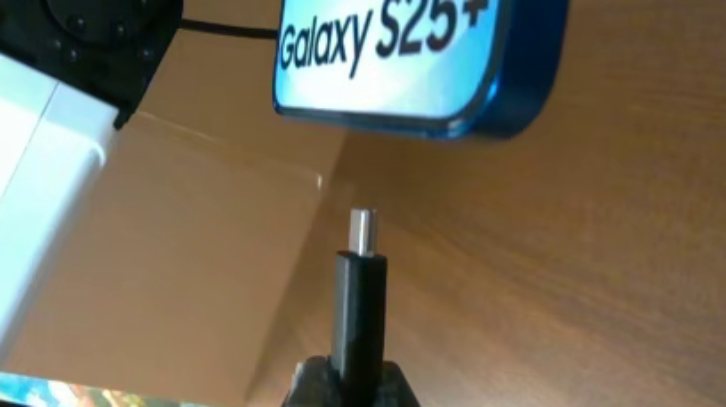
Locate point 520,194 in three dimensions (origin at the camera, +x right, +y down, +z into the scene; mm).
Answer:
(149, -9, 545)

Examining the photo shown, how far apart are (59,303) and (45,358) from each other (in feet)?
0.305

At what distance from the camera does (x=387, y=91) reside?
0.077 metres

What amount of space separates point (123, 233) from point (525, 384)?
0.641 meters

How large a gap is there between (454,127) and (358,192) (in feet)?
2.550

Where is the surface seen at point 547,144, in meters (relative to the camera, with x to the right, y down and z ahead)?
(0.171, -0.055, 0.534)

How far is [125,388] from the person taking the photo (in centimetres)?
93.7

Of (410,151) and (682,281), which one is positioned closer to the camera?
(682,281)

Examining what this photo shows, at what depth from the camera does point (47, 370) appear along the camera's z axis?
89.4 cm

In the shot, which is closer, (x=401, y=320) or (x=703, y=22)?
(x=703, y=22)

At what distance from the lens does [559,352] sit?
1.491 feet

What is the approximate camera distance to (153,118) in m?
0.843

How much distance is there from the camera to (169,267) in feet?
2.975

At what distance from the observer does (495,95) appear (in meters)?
0.060

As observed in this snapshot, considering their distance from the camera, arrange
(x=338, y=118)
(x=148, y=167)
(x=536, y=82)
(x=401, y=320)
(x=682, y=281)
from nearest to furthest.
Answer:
(x=536, y=82) < (x=338, y=118) < (x=682, y=281) < (x=401, y=320) < (x=148, y=167)

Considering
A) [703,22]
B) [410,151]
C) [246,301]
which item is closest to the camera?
[703,22]

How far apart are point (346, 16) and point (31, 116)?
6.98 inches

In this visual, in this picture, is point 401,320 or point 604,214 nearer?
point 604,214

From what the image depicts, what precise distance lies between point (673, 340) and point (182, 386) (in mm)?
797

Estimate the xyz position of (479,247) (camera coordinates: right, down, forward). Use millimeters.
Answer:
(115, 43, 573)

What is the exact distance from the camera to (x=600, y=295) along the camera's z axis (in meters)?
0.438

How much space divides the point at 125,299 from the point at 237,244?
0.189 meters

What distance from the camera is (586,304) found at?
0.447 metres
